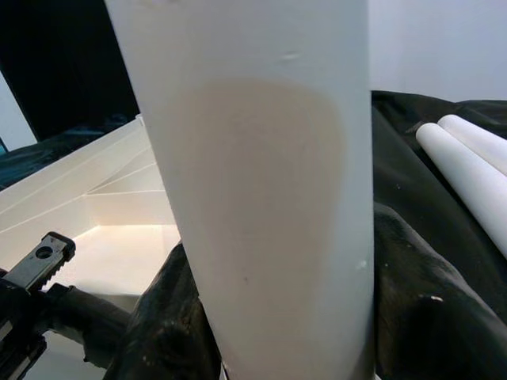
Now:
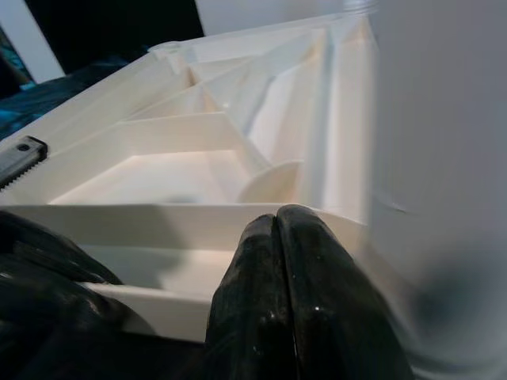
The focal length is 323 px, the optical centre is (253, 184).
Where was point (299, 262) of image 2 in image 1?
on the gripper
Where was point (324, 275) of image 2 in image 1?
on the gripper
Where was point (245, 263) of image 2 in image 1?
on the gripper
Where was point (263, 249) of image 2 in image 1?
on the gripper
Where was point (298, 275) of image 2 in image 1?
on the gripper
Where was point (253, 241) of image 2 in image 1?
on the gripper
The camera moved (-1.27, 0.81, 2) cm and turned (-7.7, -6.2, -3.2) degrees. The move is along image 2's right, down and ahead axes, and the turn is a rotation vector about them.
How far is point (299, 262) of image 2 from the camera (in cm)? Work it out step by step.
Same point in image 1: it moves with the camera, so can't triangulate
Depth by eye ≈ 6.6 cm
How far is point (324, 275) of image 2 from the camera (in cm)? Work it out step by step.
Same point in image 1: it moves with the camera, so can't triangulate
Depth by eye ≈ 6.2 cm
